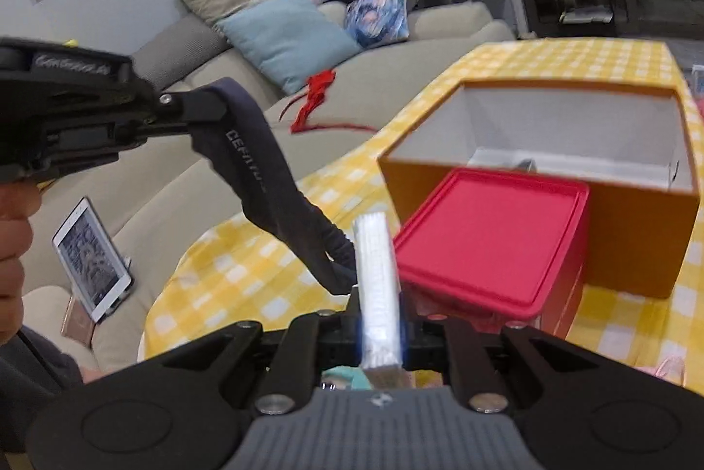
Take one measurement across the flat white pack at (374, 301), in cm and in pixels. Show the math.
Physical size ≈ 1.3 cm
Edges: (360, 303), (398, 298)
Size in the image = √((398 - 360)² + (303 - 298)²) = 38 px
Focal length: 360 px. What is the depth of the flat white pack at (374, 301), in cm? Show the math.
Depth = focal length · physical size / size in the image = 360 · 1.3 / 38 = 12.3 cm
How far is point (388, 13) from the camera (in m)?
1.320
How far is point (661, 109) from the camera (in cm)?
31.2
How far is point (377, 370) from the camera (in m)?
0.101
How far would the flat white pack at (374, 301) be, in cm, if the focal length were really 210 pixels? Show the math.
Depth = focal length · physical size / size in the image = 210 · 1.3 / 38 = 7.2 cm
